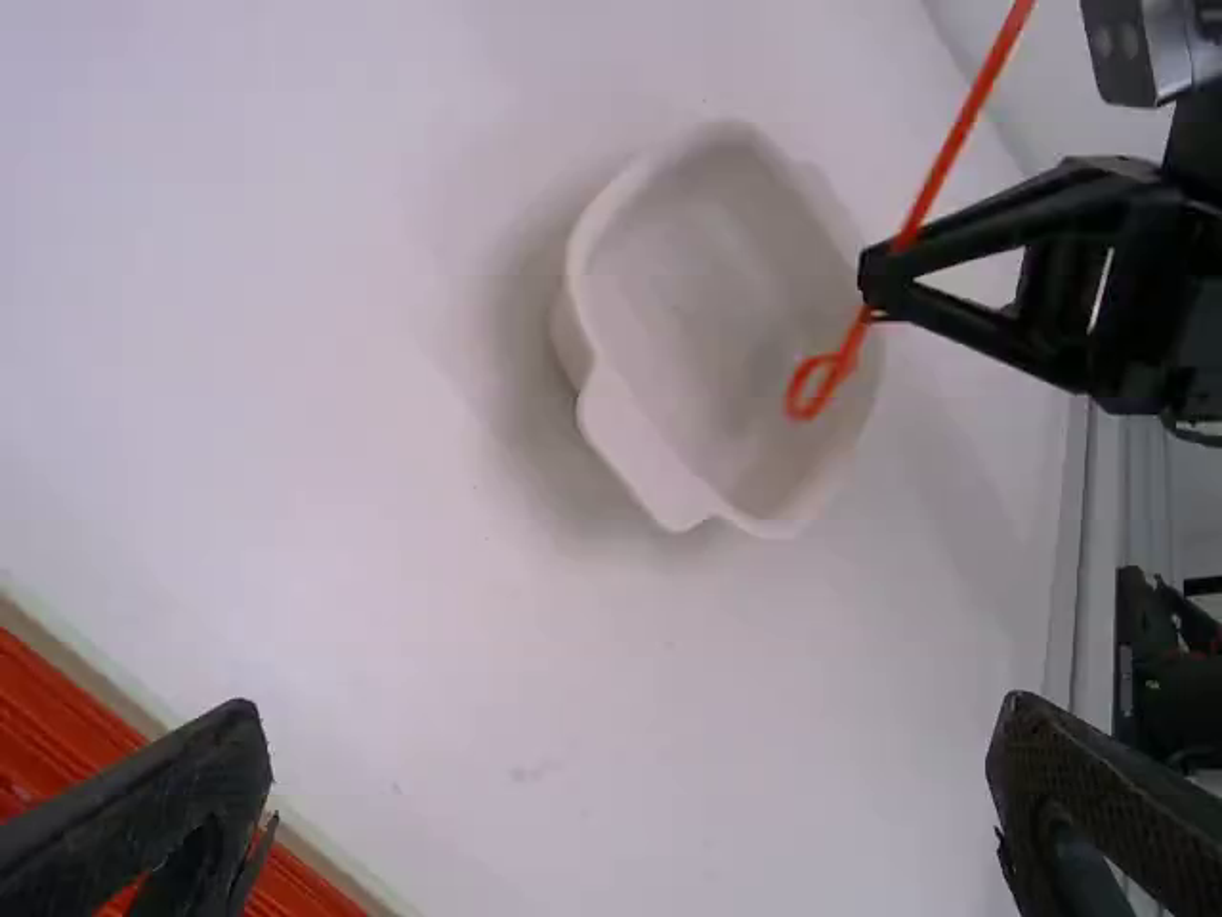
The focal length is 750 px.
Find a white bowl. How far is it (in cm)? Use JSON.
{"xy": [707, 272], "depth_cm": 35.8}
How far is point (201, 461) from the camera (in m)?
0.192
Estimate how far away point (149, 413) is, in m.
0.187
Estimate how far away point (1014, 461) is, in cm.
54.3
